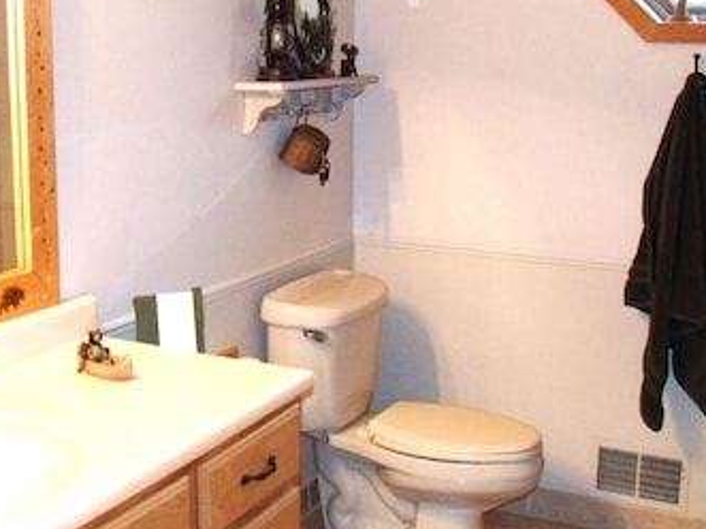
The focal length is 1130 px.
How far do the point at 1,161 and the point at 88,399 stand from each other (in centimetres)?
52

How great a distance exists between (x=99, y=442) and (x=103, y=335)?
57 cm

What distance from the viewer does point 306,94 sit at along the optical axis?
312 cm

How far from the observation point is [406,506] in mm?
3242

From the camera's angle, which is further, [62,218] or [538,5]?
[538,5]

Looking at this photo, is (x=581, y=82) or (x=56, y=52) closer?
(x=56, y=52)

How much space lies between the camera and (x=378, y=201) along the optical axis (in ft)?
12.0

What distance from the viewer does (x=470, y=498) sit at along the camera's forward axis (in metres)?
3.01

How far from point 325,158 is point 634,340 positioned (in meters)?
1.05

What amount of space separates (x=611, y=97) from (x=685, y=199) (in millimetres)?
372

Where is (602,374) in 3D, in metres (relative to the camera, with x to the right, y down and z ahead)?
(0.73, 0.32, 3.45)

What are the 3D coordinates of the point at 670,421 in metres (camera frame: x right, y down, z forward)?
(0.91, 0.45, 3.38)

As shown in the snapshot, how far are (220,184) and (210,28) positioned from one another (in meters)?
0.40

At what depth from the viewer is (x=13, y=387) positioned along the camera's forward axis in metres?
2.05

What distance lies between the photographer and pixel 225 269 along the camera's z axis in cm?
297

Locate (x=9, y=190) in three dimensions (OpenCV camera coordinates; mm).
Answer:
(-674, -144, 2174)

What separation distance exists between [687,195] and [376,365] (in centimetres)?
97

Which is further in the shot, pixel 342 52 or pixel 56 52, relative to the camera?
pixel 342 52

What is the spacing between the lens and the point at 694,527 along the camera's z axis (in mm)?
3414

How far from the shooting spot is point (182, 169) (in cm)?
273

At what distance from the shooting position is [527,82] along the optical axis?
11.1 feet
